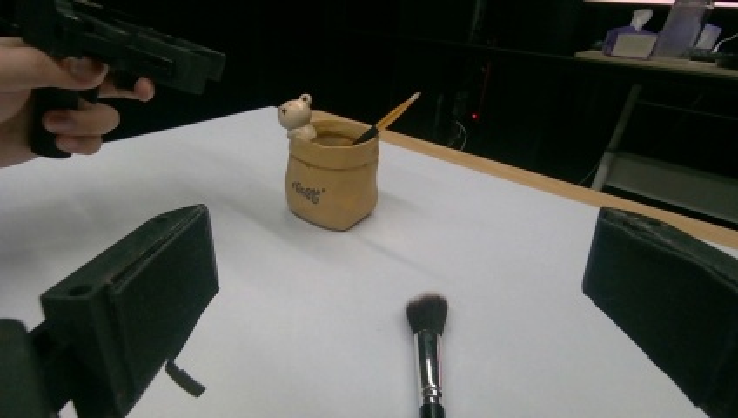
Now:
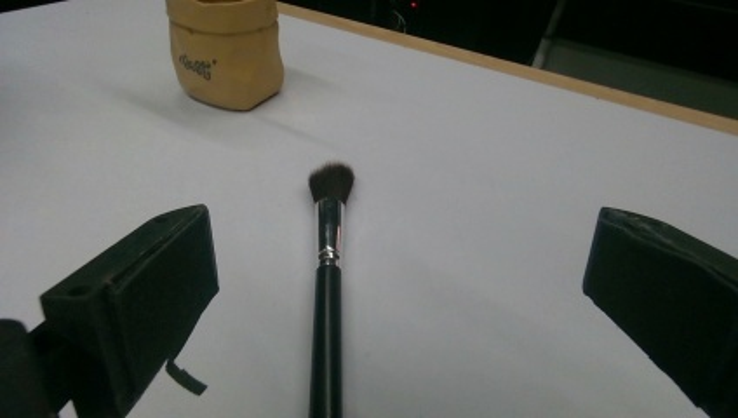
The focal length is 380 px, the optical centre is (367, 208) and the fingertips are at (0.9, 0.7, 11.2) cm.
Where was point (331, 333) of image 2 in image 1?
out of view
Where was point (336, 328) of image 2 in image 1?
out of view
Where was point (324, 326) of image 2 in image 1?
out of view
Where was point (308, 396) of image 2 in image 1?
out of view
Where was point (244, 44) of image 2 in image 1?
[351, 177]
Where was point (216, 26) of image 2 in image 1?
[331, 164]
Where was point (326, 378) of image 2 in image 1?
out of view
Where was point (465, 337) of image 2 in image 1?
out of view
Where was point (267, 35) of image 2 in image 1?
[370, 170]
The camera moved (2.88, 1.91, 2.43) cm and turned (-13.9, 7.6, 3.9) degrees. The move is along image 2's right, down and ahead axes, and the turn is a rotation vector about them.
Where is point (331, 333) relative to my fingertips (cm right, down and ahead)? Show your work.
Same point in image 1: out of view, so can't triangulate
Estimated depth ≈ 14.8 cm
Right of the camera = (x - centre x) * depth / focal length = (331 - 367) * 14.8 / 380 = -1.4 cm
Down from the camera = (y - centre y) * depth / focal length = (333 - 208) * 14.8 / 380 = 4.9 cm
Offset = (right, down, depth) - fingertips = (-1.4, 4.9, 14.8) - (0.9, 0.7, 11.2) = (-2.3, 4.2, 3.6) cm
If I closed now, would that point be between the fingertips? no
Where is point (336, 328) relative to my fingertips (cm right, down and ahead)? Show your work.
Same point in image 1: out of view, so can't triangulate
Estimated depth ≈ 15.1 cm
Right of the camera = (x - centre x) * depth / focal length = (336 - 367) * 15.1 / 380 = -1.2 cm
Down from the camera = (y - centre y) * depth / focal length = (328 - 208) * 15.1 / 380 = 4.8 cm
Offset = (right, down, depth) - fingertips = (-1.2, 4.8, 15.1) - (0.9, 0.7, 11.2) = (-2.1, 4.1, 3.9) cm
If I closed now, would that point be between the fingertips? no
